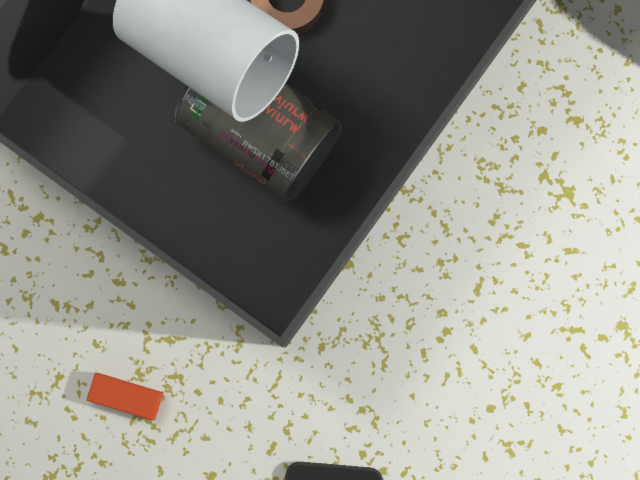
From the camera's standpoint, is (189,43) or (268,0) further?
(268,0)

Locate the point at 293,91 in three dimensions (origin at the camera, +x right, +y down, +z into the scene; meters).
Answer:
(-0.020, -0.112, 0.749)

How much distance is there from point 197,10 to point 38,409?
1.108 feet

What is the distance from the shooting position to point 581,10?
32.19 inches

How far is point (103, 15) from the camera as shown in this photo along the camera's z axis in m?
0.81

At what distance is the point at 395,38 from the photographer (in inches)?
31.92

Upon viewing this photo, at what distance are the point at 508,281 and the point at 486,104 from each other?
144mm

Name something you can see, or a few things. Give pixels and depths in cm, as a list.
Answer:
- block (125,396): 76.9 cm

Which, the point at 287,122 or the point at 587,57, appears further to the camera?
the point at 587,57

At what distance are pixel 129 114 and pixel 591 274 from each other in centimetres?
39.1

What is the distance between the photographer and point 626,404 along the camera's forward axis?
78.4 centimetres

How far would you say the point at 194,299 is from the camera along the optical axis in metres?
0.79

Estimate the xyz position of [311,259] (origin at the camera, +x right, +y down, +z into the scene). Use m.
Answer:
(-0.007, 0.015, 0.791)

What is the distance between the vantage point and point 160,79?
80.6 centimetres

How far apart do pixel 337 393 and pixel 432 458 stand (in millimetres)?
90

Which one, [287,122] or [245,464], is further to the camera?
[245,464]

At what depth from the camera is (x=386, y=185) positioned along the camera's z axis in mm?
798

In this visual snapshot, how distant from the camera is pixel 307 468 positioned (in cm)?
76.9
